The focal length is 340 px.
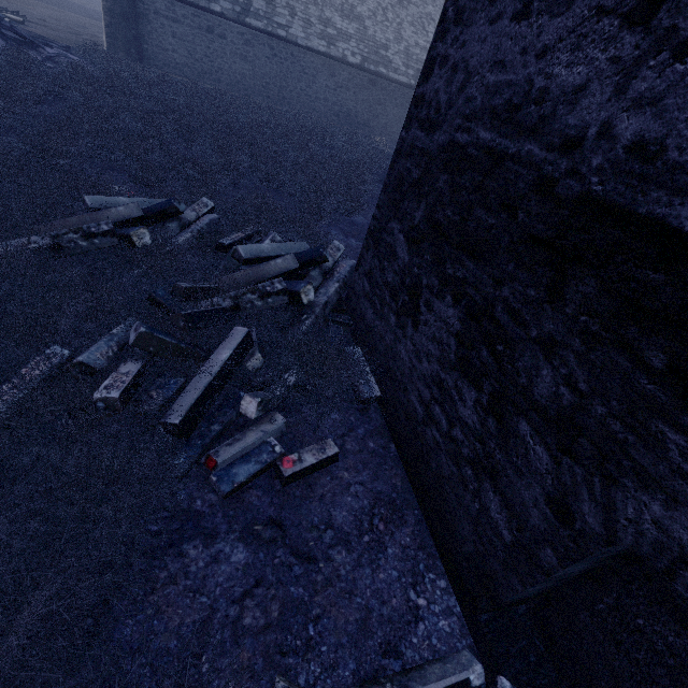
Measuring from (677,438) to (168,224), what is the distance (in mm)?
5104

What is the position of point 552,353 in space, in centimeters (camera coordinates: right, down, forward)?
(106, 5, 176)

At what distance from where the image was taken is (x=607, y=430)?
1.50m

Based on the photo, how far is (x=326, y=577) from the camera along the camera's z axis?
225cm

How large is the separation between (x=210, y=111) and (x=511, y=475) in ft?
42.5

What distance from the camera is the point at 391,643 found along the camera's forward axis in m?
2.08

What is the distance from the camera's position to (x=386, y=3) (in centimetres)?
1922

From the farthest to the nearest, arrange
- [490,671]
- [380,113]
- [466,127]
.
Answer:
[380,113] → [466,127] → [490,671]

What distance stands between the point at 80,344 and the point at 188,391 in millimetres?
1017

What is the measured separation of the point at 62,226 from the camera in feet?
12.2

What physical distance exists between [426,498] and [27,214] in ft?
16.1

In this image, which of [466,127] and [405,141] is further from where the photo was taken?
[405,141]

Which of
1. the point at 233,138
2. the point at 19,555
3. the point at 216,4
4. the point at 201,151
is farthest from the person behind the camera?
the point at 216,4

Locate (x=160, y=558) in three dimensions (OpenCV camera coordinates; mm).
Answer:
(-1052, 1231, 1975)

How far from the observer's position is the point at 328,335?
11.6ft

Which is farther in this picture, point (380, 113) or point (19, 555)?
point (380, 113)

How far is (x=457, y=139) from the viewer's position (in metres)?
2.57

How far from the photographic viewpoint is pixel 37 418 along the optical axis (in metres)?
2.20

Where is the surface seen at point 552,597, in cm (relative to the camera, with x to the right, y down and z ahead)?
(130, 158, 214)

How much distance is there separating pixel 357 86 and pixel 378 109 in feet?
5.55

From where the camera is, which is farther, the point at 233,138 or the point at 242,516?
the point at 233,138

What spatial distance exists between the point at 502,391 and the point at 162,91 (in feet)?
48.1

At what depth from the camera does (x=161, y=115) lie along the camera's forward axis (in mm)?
8383
